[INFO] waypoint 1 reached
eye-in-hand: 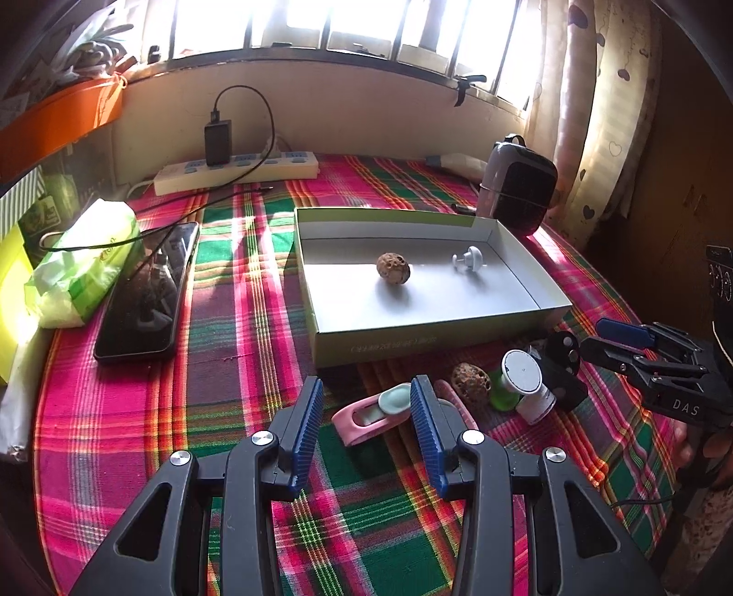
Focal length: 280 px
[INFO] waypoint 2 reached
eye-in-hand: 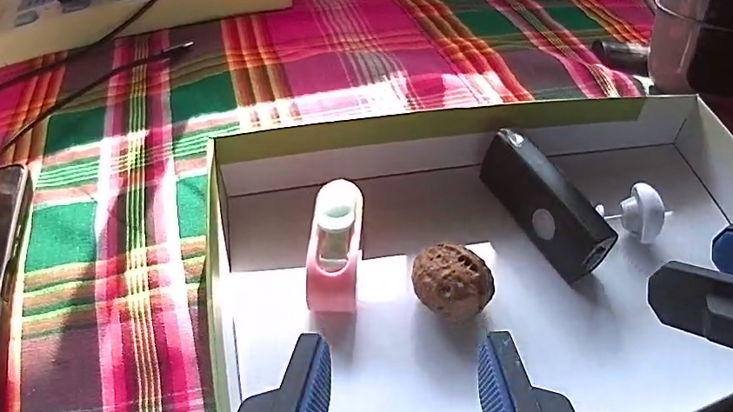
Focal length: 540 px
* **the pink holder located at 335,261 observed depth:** 18 centimetres.
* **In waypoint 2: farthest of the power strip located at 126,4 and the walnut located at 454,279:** The power strip.
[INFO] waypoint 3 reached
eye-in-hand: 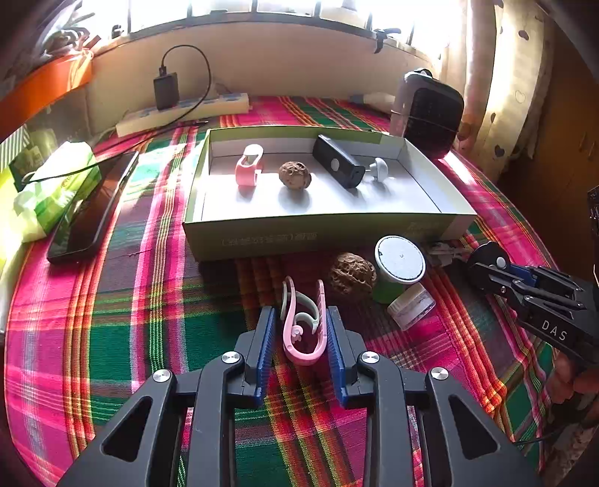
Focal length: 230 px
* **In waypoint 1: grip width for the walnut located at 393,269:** 3 centimetres.
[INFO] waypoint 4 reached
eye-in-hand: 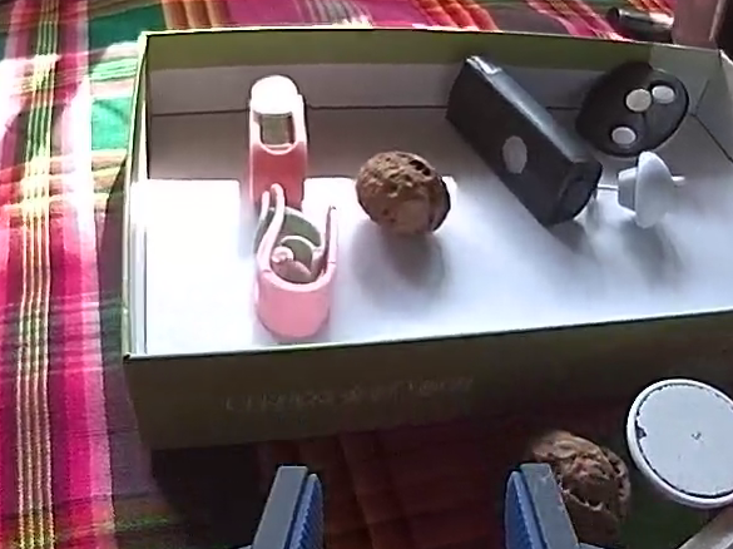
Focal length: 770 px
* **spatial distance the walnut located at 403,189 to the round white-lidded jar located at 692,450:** 11 centimetres.
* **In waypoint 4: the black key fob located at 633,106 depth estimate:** 28 centimetres.
